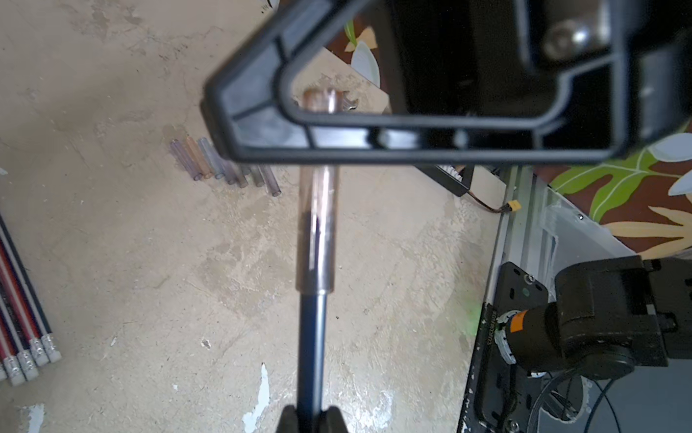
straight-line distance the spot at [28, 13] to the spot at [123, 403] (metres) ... 0.400
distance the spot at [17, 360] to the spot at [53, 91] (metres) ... 0.245
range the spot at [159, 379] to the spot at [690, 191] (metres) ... 0.703
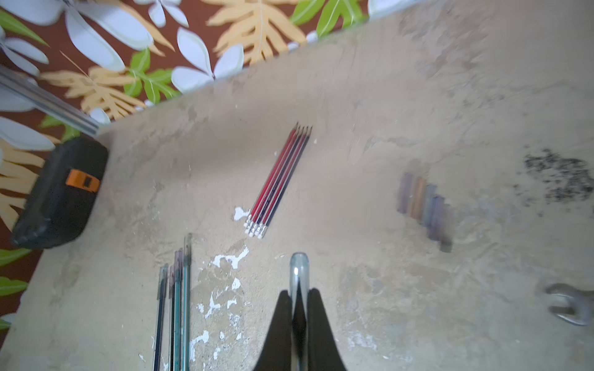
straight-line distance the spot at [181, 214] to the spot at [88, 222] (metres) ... 0.291
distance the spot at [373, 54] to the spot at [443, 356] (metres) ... 0.399
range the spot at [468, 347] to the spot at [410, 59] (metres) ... 0.355
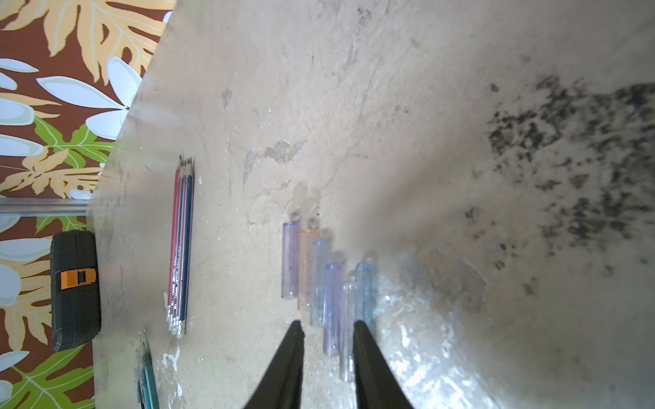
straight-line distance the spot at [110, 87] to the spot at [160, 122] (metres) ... 0.207
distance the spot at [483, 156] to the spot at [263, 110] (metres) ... 0.151
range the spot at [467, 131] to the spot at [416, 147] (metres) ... 0.021
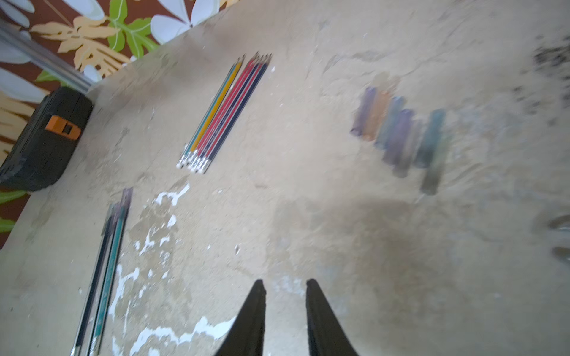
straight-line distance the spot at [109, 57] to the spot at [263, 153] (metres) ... 0.694
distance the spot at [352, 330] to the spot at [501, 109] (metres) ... 0.188
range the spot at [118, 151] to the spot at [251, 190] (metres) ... 0.342
